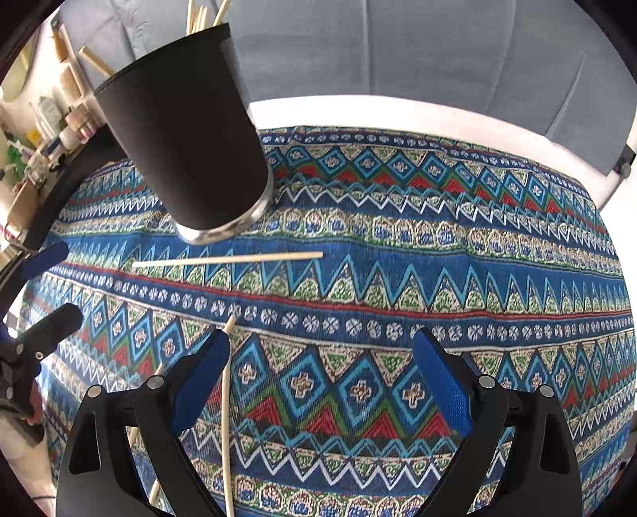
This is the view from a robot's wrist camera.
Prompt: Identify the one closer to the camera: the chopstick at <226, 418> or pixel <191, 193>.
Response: The chopstick at <226, 418> is nearer.

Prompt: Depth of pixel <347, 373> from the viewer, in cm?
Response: Around 14.3 cm.

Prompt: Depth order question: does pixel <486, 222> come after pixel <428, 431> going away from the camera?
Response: yes

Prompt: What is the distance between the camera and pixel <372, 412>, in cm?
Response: Pixel <372, 412> sits about 12.9 cm away.

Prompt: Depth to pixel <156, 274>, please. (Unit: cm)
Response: Close to 19.6 cm.

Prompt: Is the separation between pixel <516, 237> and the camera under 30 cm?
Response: yes

